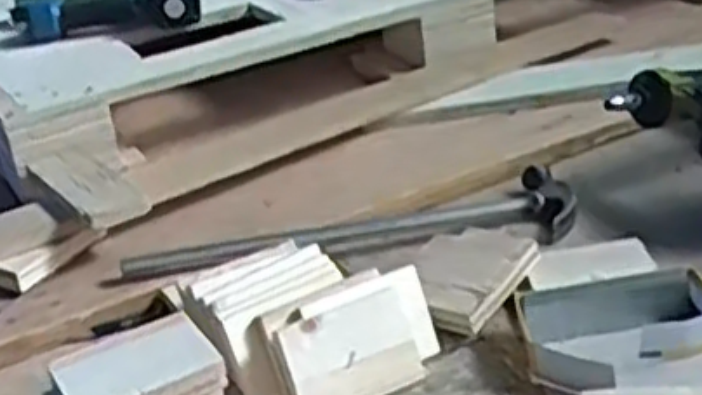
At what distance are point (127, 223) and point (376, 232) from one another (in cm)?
20.2

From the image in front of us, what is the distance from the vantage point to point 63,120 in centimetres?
94.5

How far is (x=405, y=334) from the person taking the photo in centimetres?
71.4

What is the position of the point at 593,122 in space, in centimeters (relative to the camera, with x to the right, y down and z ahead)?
(23.1, -7.1, 101.7)

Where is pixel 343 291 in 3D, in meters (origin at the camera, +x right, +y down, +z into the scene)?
(-0.005, 0.062, 0.714)

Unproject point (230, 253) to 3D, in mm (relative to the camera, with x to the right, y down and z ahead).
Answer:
(-88, 40, 793)

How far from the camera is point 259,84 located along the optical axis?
1.082 m

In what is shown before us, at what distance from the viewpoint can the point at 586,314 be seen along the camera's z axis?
2.390ft

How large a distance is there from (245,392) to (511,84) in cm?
48.5

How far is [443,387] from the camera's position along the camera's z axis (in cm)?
71.0

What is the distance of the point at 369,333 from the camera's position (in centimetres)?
70.4

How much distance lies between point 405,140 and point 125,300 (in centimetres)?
30.9

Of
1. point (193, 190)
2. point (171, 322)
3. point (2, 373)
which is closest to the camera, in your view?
point (171, 322)

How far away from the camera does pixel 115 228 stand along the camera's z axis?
0.871m

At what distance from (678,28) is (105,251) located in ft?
2.185

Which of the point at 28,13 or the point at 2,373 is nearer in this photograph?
the point at 2,373

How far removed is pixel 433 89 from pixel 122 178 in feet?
1.019

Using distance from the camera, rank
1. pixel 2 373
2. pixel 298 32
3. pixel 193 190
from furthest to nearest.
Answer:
pixel 298 32, pixel 193 190, pixel 2 373

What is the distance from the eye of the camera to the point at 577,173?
92.2cm

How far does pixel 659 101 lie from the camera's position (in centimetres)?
85.5

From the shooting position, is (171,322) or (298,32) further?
(298,32)

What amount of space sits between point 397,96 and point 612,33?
11.09 inches
